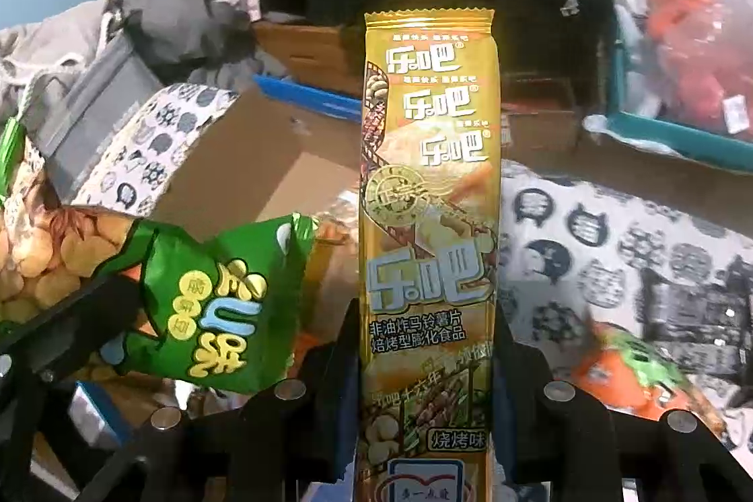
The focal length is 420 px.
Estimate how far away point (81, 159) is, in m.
0.455
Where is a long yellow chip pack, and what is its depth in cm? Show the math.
Location: (428, 246)
Edges: (361, 327), (493, 330)
Apparent size = sqrt((493 - 361)**2 + (330 - 327)**2) = 132 px
Physical size ~ 3.1 cm
Distance = focal length * physical size / apparent size = 420 * 3.1 / 132 = 9.9 cm
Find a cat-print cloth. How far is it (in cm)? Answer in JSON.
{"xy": [644, 246], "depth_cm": 30.6}
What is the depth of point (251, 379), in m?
0.131
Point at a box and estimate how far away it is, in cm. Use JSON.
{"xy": [240, 172], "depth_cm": 35.6}
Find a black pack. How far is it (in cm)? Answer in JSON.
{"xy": [698, 313], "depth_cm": 25.3}
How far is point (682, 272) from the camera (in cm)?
29.2
